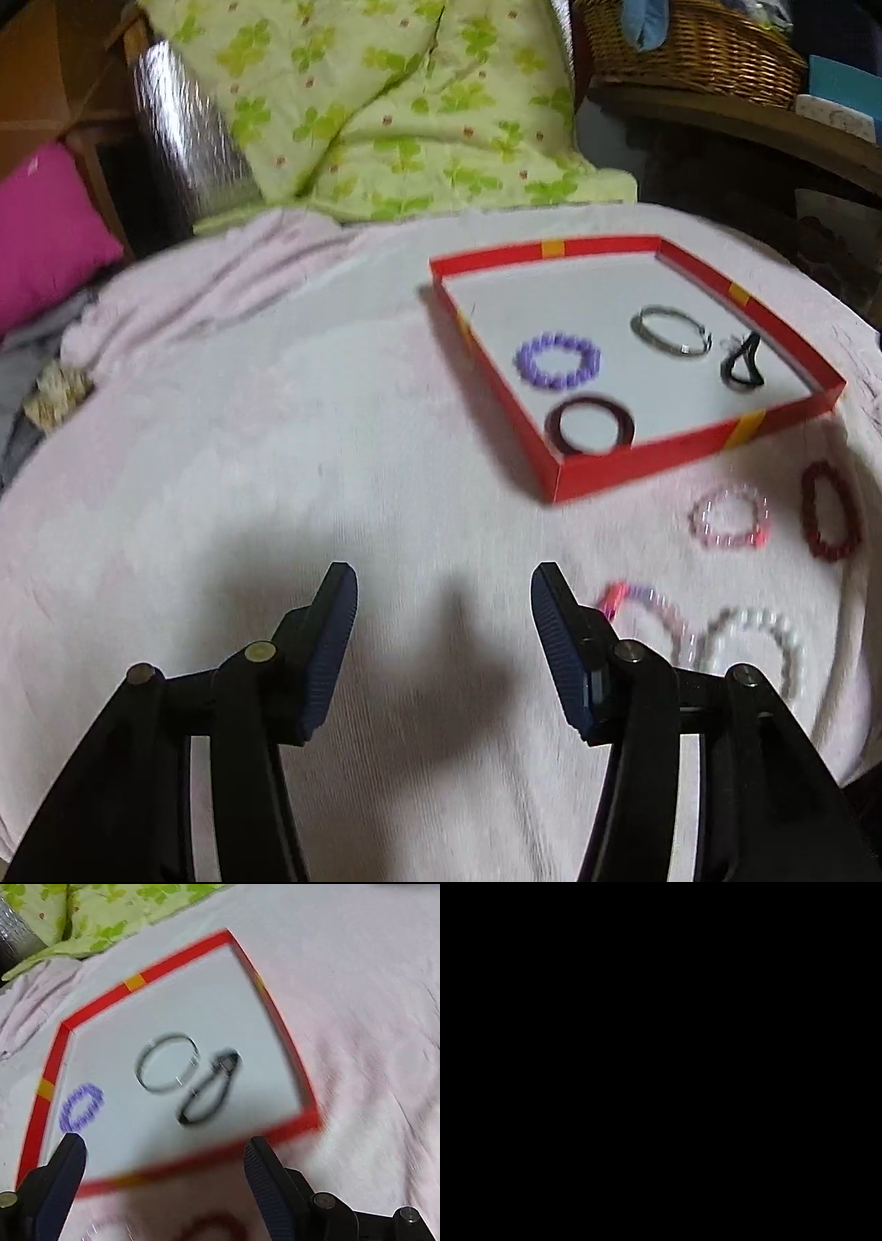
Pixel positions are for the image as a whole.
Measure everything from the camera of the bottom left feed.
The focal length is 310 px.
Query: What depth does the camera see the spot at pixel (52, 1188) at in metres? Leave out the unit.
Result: 0.073
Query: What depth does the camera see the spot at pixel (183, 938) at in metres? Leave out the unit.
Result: 0.474
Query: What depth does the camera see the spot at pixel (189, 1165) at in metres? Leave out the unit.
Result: 0.196
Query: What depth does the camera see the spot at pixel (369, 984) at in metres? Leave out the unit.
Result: 0.251
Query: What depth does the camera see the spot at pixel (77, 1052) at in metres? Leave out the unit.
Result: 0.373
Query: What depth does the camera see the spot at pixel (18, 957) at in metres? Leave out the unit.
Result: 0.922
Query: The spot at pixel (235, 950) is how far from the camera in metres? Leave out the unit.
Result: 0.358
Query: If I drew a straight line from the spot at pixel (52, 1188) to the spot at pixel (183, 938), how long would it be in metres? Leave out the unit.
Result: 0.466
